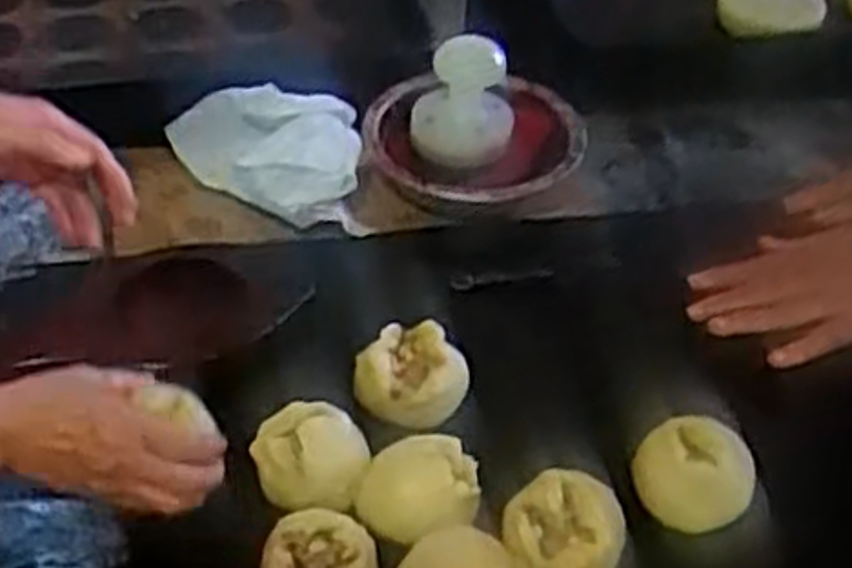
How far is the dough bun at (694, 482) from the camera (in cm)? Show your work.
Endpoints: (630, 474), (757, 474)
Actual size ~ 8.3 cm
Size in pixels = 757 - 630 = 127 px
Focal length ~ 1160 px
Depth = focal length * actual size / size in pixels = 1160 * 8.3 / 127 = 75.8 cm
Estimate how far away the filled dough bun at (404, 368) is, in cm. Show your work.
Endpoints: (352, 375), (471, 375)
Actual size ~ 8.4 cm
Size in pixels = 471 - 352 = 119 px
Depth = focal length * actual size / size in pixels = 1160 * 8.4 / 119 = 81.9 cm
